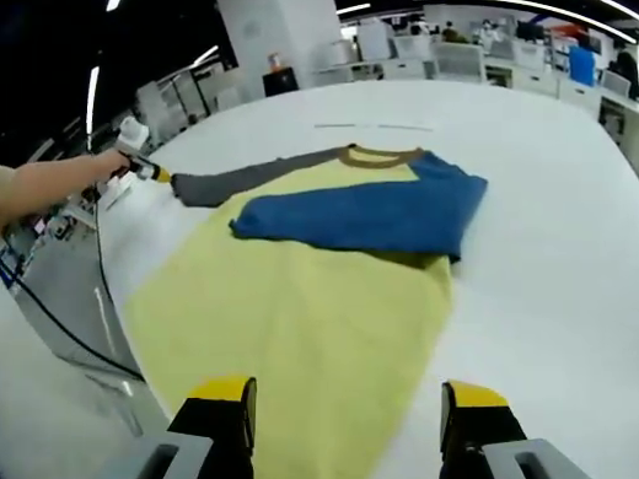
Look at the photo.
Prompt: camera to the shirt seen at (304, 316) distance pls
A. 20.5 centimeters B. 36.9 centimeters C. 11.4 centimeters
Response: A

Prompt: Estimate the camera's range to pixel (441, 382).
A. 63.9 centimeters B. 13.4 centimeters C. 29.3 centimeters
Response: B

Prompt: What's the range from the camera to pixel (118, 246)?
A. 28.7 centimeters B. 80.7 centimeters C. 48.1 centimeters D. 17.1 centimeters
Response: C

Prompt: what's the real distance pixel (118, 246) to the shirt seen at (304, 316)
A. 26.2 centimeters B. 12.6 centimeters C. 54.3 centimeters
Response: C

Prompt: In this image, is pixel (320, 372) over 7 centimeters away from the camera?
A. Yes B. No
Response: A

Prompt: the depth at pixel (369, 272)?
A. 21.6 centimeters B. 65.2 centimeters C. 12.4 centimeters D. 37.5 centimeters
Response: A

